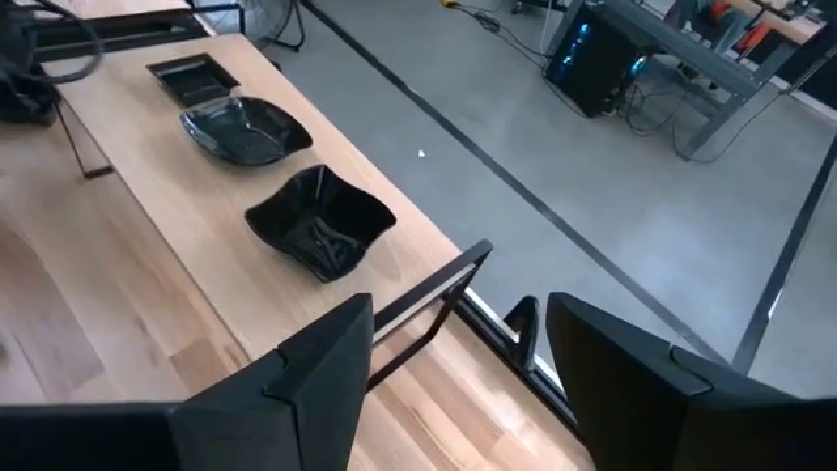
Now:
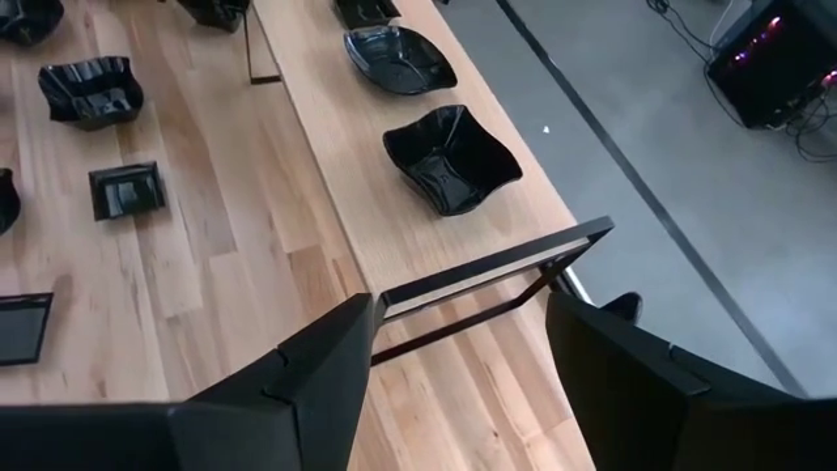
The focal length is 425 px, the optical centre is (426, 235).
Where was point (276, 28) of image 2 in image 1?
[98, 118]
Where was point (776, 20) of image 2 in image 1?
[584, 26]
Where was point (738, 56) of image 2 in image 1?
[565, 60]
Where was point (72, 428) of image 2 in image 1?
on the gripper
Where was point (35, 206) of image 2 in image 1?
out of view
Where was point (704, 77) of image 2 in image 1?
[544, 81]
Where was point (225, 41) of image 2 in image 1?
[40, 137]
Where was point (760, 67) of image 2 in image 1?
[584, 66]
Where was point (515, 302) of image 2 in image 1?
[427, 337]
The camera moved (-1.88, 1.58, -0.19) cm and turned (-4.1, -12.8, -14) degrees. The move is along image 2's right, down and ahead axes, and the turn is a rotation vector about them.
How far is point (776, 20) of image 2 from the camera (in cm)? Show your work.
In image 1: (584, 26)
Lens distortion: small
With the camera's turn undone = (584, 26) rotated by (4.1, 12.8, 14) degrees = (774, 21)
Disparity in x = 774 - 776 = -2 px, too small to triangulate
Depth by eye ~ 214.4 cm
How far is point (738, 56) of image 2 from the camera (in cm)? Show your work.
In image 1: (565, 60)
Lens distortion: small
With the camera's turn undone = (565, 60) rotated by (4.1, 12.8, 14) degrees = (737, 58)
Disparity in y = 58 - 56 = 2 px, too small to triangulate
Depth by eye ~ 232.9 cm
